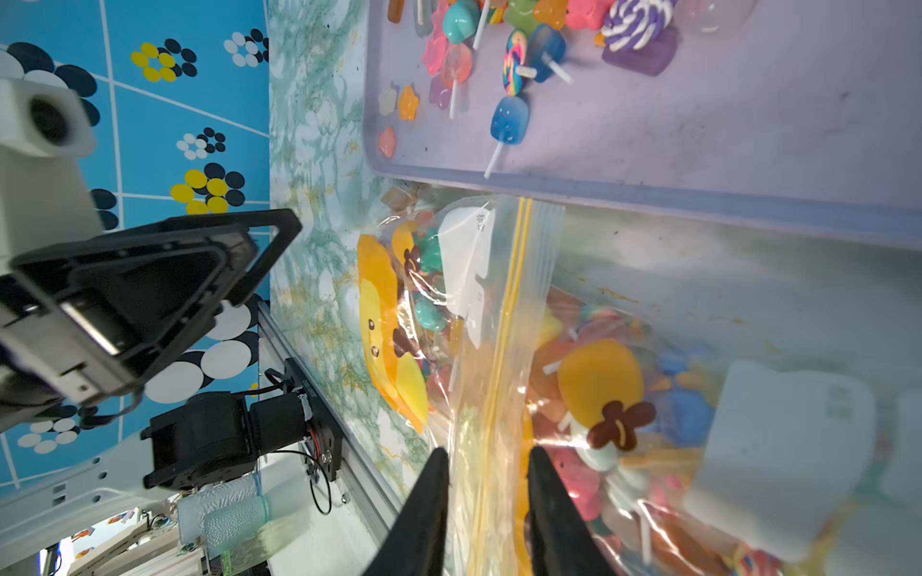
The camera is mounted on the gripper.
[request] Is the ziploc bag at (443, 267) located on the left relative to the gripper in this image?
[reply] yes
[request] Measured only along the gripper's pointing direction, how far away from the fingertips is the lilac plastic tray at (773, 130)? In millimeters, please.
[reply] 51mm forward.
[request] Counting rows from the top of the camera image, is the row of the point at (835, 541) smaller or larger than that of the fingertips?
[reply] The row number is larger for the point at (835, 541).
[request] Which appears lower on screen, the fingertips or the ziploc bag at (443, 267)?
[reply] In the shot, the fingertips appear lower than the ziploc bag at (443, 267).
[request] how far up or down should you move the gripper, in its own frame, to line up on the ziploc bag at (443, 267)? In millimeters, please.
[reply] Move 20mm up.
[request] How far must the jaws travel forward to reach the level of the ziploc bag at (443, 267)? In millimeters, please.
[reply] It's 89mm.
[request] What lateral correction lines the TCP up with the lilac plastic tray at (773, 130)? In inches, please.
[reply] Just about 3.7in right.
